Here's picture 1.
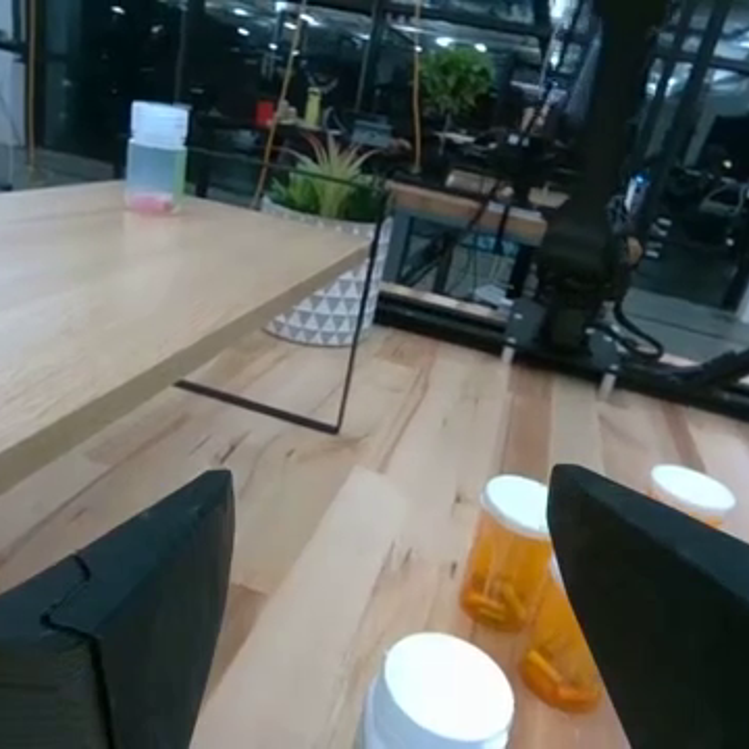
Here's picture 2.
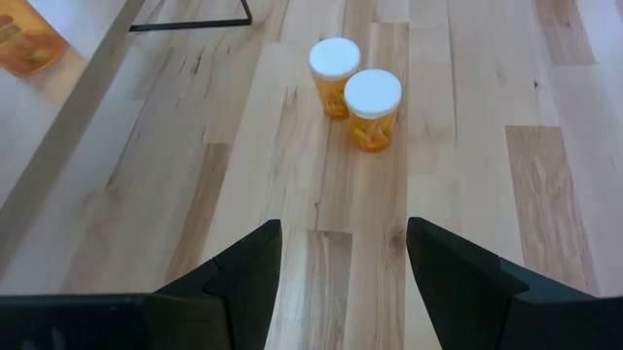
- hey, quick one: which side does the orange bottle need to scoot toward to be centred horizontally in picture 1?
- left
